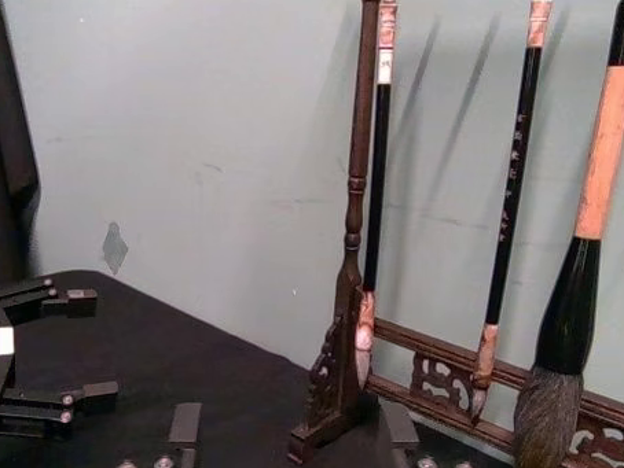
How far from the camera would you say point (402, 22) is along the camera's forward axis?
1.319 feet

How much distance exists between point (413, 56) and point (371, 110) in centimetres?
7.7

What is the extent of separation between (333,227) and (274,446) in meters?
0.191

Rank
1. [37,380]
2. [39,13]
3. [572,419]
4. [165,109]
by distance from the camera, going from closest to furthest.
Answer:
[572,419] → [37,380] → [165,109] → [39,13]

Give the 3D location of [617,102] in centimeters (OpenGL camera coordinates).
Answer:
(13.9, 6.0, -26.1)

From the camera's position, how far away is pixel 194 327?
60.7cm

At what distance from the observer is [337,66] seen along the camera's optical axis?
0.450 meters

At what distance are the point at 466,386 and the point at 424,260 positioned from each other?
10.8cm

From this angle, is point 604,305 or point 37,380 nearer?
point 604,305

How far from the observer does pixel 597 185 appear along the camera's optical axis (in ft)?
0.887

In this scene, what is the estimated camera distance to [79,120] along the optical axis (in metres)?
0.738

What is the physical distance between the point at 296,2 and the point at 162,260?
1.147 ft

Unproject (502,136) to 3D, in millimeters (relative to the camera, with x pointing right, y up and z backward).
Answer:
(126, 65, -373)

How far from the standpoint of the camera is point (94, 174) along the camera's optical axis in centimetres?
73.7

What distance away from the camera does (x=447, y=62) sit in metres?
0.386

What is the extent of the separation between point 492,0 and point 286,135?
0.671ft

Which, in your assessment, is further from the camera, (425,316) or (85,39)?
(85,39)

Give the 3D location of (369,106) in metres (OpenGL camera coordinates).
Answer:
(0.036, 0.081, -0.352)

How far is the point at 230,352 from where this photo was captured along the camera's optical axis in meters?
0.553

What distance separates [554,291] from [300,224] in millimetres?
258

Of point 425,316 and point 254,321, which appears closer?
point 425,316

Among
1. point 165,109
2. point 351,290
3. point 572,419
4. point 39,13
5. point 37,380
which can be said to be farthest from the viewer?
point 39,13

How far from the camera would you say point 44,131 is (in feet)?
2.668
